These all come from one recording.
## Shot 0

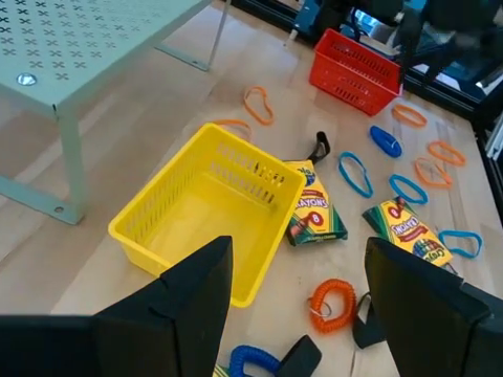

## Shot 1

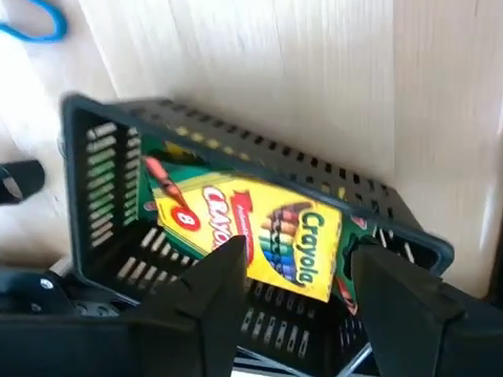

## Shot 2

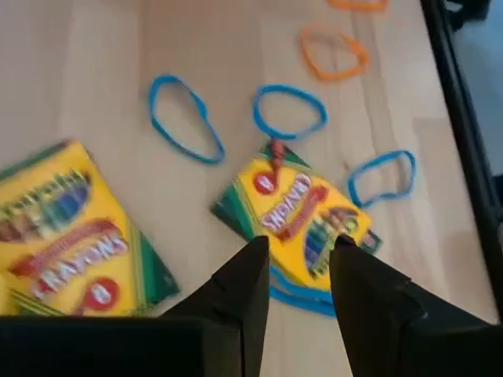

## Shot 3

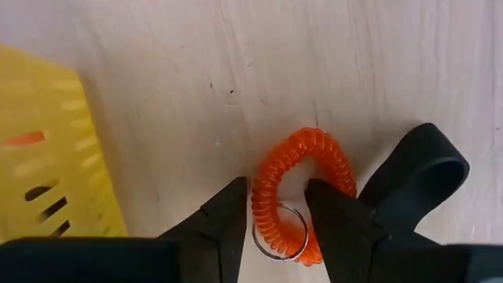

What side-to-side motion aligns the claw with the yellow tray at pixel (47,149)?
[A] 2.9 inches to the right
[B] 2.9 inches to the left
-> B
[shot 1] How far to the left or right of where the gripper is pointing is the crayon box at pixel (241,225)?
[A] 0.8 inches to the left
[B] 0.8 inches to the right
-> A
